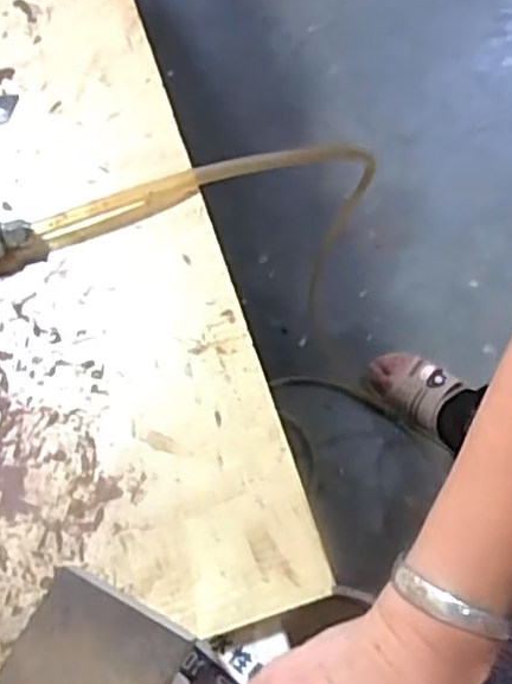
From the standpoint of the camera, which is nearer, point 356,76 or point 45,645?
point 45,645

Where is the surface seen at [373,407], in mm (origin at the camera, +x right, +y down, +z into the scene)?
(207, 116, 1313)

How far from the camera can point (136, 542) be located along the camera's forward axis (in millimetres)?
372

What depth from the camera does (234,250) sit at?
136.5 centimetres

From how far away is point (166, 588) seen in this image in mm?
364

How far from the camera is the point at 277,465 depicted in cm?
38.2

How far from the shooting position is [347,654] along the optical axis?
1.047 ft

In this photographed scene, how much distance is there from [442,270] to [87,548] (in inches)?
44.32

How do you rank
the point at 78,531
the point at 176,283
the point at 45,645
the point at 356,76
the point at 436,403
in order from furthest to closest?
1. the point at 356,76
2. the point at 436,403
3. the point at 176,283
4. the point at 78,531
5. the point at 45,645

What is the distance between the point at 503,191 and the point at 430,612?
1253 mm

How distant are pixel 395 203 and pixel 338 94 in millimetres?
295

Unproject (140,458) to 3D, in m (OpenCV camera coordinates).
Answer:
(-0.059, 0.060, 0.384)

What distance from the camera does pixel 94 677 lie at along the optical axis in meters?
0.326

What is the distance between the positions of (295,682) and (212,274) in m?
0.212

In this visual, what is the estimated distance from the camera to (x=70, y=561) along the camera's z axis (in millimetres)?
369

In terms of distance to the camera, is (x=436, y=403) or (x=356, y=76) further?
(x=356, y=76)

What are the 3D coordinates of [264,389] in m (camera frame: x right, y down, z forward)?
(0.005, 0.026, 0.396)

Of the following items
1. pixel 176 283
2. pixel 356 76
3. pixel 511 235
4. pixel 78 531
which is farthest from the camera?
pixel 356 76

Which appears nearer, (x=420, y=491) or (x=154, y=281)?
(x=154, y=281)

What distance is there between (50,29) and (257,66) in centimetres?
113.4

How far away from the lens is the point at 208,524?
1.227ft

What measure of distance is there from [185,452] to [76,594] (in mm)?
88

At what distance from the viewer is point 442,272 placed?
54.57 inches
